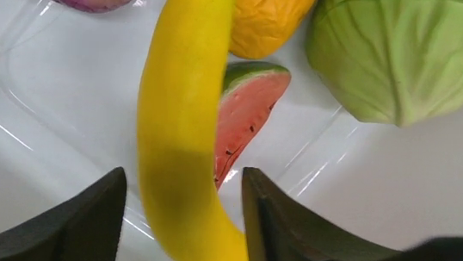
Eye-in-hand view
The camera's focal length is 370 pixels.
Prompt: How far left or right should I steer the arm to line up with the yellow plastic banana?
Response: Right by 0.6 cm.

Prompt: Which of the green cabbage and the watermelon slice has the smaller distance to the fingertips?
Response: The watermelon slice.

